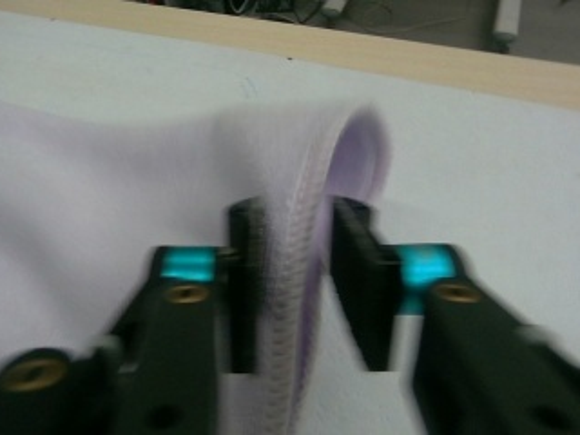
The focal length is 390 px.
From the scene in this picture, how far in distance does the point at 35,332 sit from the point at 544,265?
0.675 feet

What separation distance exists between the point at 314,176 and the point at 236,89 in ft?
0.471

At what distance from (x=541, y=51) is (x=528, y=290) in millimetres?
1449

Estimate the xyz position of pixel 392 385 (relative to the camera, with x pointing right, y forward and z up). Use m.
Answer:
(0.035, 0.139, -0.058)

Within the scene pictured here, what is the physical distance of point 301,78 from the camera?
0.239m

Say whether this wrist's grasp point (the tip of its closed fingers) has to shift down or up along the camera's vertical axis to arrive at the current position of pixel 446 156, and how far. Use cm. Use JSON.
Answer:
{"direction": "up", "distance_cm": 3.8}

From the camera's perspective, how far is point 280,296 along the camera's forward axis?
3.66 inches

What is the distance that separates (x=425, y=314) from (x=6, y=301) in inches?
6.50

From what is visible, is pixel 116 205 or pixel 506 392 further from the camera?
pixel 116 205

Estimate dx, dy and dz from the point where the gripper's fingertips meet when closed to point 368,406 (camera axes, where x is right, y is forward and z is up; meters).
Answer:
(0.028, 0.022, -0.055)

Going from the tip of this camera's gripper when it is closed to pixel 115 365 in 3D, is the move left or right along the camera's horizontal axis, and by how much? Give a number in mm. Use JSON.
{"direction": "left", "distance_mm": 25}

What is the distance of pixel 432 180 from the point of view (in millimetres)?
192

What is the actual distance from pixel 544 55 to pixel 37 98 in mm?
1491

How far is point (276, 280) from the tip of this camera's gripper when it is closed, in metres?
0.020

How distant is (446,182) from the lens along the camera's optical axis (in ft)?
0.629

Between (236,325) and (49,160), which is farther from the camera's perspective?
(49,160)

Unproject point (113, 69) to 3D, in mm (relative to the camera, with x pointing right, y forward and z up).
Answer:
(-117, 250, 98)

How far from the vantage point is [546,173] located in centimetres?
19.6

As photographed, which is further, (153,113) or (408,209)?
(153,113)

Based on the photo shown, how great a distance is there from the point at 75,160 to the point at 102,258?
68 mm

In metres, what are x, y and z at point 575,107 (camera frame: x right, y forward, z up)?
(0.159, 0.234, 0.061)

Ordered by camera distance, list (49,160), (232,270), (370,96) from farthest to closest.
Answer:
(370,96) > (49,160) > (232,270)

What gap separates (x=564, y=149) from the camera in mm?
205

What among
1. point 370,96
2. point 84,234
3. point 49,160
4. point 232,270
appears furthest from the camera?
point 370,96

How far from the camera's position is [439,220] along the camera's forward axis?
179mm

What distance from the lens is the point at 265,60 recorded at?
251 mm

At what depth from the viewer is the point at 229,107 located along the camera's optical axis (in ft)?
0.731
